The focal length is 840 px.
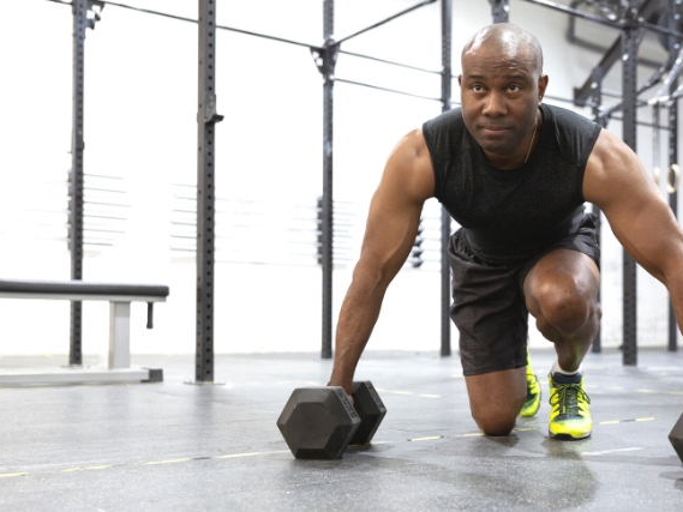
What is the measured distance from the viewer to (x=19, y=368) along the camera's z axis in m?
4.57

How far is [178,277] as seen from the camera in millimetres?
7599

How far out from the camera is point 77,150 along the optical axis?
508 centimetres

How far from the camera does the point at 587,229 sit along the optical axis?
228 cm

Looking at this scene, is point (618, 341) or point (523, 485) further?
point (618, 341)

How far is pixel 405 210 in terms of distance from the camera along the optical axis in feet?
6.20

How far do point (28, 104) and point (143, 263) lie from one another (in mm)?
1586

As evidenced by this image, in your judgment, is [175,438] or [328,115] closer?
[175,438]

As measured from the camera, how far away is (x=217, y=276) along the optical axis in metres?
7.80

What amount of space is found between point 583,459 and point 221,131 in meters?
6.42

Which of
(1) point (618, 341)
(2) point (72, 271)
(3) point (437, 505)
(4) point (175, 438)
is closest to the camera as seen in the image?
(3) point (437, 505)

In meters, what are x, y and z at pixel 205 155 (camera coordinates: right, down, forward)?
(-0.63, -0.47, 3.96)

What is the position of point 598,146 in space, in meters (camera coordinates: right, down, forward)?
(0.56, -0.24, 1.82)

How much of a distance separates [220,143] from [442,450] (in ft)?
20.2

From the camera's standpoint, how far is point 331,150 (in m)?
6.98

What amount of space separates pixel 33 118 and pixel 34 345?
1.82 metres

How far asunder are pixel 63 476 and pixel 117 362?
2.70 m

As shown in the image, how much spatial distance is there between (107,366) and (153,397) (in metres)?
1.19

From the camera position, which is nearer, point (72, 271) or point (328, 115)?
point (72, 271)

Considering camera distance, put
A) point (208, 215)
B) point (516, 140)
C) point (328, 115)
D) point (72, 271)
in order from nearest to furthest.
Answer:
1. point (516, 140)
2. point (208, 215)
3. point (72, 271)
4. point (328, 115)

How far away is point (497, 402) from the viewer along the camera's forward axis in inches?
86.6

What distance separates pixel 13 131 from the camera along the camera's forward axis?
6748 millimetres

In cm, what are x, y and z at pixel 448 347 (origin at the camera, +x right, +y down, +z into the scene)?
(93, 79, 727)
